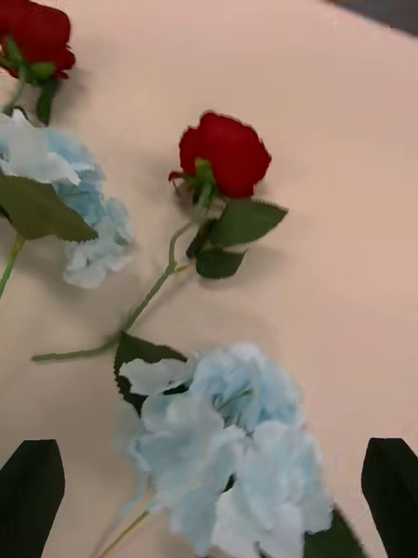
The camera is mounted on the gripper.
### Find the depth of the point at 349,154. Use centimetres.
About 35.6 centimetres.

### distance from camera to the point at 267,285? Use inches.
About 12.9 inches.

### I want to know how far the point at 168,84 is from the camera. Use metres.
About 0.392 metres.

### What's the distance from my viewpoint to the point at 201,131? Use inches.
About 11.6 inches.

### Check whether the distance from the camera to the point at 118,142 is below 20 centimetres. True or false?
False.

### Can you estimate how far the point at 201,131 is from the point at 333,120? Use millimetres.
About 166 millimetres.

